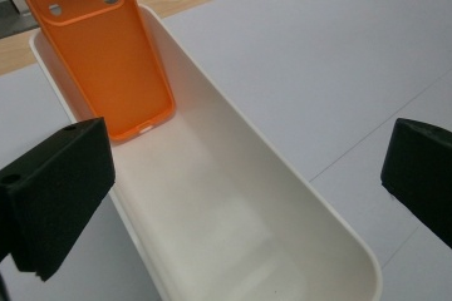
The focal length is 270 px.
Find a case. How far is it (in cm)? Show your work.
Pixel: (111, 75)
Opposite edges: (69, 75), (149, 32)
Span in pixels = sqrt((149 - 69)^2 + (75 - 32)^2) = 91 px
Physical span: about 7.6 cm
Distance from the camera = focal length * physical span / span in pixels = 270 * 7.6 / 91 = 22.5 cm
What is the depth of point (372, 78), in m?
0.346
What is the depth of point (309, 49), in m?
0.367
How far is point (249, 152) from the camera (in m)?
0.195
